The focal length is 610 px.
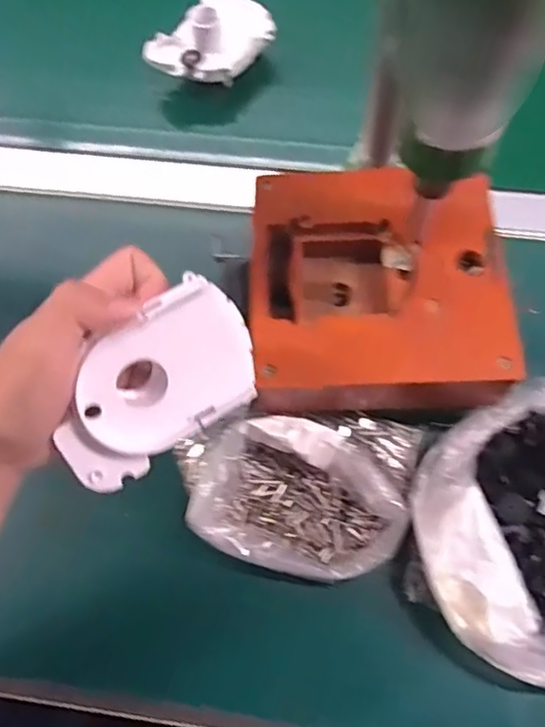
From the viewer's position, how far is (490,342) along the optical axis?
0.34m

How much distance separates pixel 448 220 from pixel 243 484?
20.8cm

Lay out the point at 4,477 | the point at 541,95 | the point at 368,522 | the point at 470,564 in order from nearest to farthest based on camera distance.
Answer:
the point at 4,477, the point at 470,564, the point at 368,522, the point at 541,95

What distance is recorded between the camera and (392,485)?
1.190ft

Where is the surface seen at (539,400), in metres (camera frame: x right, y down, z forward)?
(0.163, 0.023, 0.365)

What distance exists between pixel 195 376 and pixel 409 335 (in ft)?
0.42

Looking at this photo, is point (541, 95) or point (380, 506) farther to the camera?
point (541, 95)

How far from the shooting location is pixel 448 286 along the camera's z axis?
356 millimetres

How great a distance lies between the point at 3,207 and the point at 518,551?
1.465 feet

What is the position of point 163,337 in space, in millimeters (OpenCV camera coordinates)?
(-50, -12, 279)

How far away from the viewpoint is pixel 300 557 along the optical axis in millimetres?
355

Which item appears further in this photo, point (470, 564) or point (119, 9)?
point (119, 9)

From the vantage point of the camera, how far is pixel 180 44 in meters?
0.51

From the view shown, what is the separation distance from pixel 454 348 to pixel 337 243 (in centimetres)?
10.8

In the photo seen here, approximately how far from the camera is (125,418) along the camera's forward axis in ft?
0.93

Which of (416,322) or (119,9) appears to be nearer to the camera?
(416,322)

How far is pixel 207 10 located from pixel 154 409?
14.11 inches

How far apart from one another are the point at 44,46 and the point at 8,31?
80 mm

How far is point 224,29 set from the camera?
1.645 feet

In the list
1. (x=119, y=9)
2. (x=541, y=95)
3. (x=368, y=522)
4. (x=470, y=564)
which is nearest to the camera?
(x=470, y=564)

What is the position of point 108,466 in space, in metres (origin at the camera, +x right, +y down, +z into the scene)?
(-0.077, 0.049, 0.286)

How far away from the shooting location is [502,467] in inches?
14.10

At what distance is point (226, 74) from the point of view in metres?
0.51
